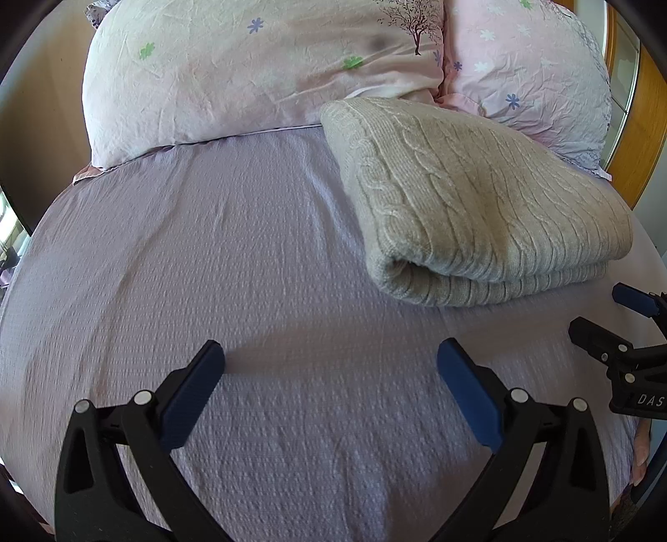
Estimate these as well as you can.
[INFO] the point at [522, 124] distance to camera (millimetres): 261
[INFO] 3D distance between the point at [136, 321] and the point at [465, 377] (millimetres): 169
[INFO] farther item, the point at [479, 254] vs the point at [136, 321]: point at [136, 321]
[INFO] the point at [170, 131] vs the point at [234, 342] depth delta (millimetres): 111
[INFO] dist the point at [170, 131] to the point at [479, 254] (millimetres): 327
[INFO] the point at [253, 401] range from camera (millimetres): 99
